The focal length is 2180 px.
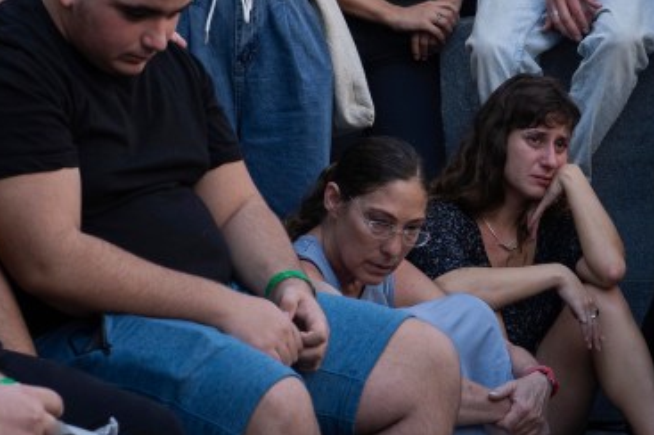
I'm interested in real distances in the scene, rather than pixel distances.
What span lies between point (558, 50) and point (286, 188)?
4.06 feet

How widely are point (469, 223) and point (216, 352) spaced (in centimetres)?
193

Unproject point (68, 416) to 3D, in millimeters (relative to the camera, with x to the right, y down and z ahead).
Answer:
(-463, 356, 3985)

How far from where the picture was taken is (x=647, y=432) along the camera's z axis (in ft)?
19.1

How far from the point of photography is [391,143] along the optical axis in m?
5.12

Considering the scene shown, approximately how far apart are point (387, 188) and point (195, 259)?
0.73 m

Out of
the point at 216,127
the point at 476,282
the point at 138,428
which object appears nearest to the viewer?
the point at 138,428

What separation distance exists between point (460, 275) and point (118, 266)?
1.76 meters

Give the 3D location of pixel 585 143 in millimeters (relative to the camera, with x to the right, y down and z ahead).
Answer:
(775, -221, 6512)

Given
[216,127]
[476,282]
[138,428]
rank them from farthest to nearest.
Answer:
[476,282], [216,127], [138,428]

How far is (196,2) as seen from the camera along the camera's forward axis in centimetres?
589

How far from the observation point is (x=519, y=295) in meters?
5.85

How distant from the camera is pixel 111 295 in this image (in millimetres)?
4227

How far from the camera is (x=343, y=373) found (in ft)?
14.5

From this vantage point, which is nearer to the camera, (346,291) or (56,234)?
(56,234)

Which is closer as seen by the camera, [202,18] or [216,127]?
[216,127]

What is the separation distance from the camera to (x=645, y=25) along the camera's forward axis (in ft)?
21.2

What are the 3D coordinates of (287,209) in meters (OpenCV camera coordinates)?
(-0.10, -0.02, 5.82)

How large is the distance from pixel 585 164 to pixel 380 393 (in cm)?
229

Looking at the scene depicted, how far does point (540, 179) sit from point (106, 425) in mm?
2253

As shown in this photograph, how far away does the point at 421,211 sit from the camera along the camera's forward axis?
511cm

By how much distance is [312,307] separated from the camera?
4.45m

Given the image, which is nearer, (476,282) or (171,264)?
(171,264)
